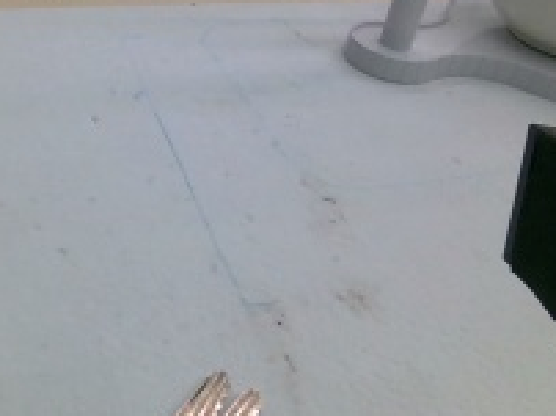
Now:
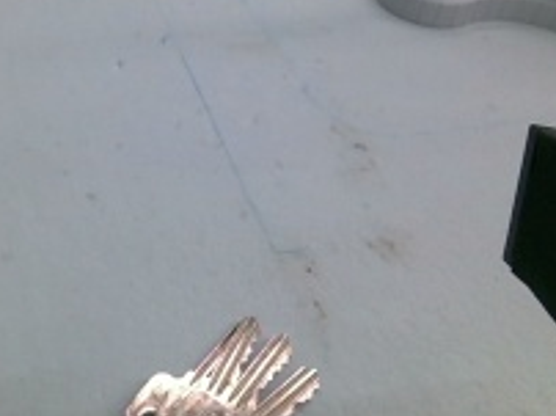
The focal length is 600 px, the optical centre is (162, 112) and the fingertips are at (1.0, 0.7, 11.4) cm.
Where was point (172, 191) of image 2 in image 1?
[143, 245]
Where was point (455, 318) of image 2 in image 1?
[425, 370]
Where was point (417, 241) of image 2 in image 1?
[385, 293]
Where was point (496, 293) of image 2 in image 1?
[465, 344]
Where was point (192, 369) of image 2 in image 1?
out of view
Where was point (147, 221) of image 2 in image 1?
[118, 276]
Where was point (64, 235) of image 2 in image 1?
[34, 290]
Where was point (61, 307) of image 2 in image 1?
[29, 363]
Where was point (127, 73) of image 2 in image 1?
[102, 128]
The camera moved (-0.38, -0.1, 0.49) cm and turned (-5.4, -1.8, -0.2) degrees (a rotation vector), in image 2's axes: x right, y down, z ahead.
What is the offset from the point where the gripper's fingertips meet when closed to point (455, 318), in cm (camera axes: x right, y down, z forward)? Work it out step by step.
In image 1: (425, 370)
Lens distortion: small
Without the rotation = (425, 370) rotated by (5.4, 1.8, 0.2) degrees = (437, 309)
Disparity in x = 437 − 455 = -18 px
Pixels from centre = 437 − 162 = 275 px
Depth = (focal length × move right − pixels from centre × move ahead) ÷ disparity = (600 × (-0.38) − 275 × 0.49) ÷ (-18) = (-228 − 134.75) ÷ (-18) = -362.75 ÷ (-18) = 20.2 cm
Right of the camera = (x − centre x) × depth ÷ focal length = (455 − 162) × 20.2 ÷ 600 = 9.9 cm
Down from the camera = (y − centre y) × depth ÷ focal length = (318 − 112) × 20.2 ÷ 600 = 6.9 cm
From the fingertips = (right, down, depth) − fingertips = (9.9, 6.9, 20.2) − (1.0, 0.7, 11.4) = (8.9, 6.2, 8.8) cm
Between the fingers? no
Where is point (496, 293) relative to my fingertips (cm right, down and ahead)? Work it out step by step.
In image 1: (465, 344)
Lens distortion: small
Without the rotation = (465, 344) rotated by (5.4, 1.8, 0.2) degrees = (478, 285)
Disparity in x = 478 − 496 = -18 px
Pixels from centre = 478 − 162 = 316 px
Depth = (focal length × move right − pixels from centre × move ahead) ÷ disparity = (600 × (-0.38) − 316 × 0.49) ÷ (-18) = (-228 − 154.84) ÷ (-18) = -382.84 ÷ (-18) = 21.3 cm
Right of the camera ≈ 12.0 cm
Down from the camera ≈ 6.5 cm
From the fingertips = (right, down, depth) − fingertips = (12.0, 6.5, 21.3) − (1.0, 0.7, 11.4) = (11.0, 5.8, 9.9) cm
Between the fingers? no
